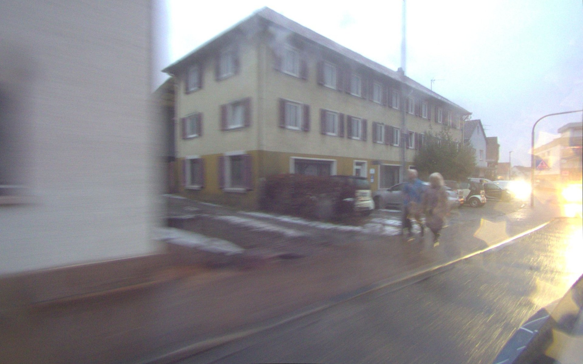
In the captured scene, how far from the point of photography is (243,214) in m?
11.2

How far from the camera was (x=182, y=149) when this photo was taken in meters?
17.5

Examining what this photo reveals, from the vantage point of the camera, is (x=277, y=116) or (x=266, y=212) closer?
(x=266, y=212)

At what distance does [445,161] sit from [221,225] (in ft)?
57.5

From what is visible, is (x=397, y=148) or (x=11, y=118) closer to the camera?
(x=11, y=118)

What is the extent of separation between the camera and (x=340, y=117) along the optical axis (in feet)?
52.6

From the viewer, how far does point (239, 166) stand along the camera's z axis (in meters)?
13.8

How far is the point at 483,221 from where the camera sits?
10985 millimetres

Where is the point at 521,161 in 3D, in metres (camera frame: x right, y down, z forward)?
(16.68, -1.19, 21.52)

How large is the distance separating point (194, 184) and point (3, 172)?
13186 millimetres

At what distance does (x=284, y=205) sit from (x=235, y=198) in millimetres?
3237

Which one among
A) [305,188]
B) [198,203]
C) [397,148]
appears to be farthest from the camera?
[397,148]

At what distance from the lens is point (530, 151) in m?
21.2

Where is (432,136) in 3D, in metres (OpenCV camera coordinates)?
(10.48, -2.92, 21.74)

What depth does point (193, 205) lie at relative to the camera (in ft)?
43.7

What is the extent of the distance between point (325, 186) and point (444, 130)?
20.5 m

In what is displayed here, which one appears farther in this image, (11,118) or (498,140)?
(498,140)

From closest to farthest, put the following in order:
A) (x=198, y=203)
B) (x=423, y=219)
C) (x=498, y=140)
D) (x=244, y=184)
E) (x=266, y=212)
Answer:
(x=423, y=219) → (x=266, y=212) → (x=244, y=184) → (x=198, y=203) → (x=498, y=140)

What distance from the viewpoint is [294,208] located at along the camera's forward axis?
1081 centimetres

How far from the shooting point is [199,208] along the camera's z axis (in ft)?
40.5

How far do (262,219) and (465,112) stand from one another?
2718cm

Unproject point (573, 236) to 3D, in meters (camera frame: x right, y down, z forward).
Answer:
(8.34, 1.63, 8.80)

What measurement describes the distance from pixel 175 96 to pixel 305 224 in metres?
6.01
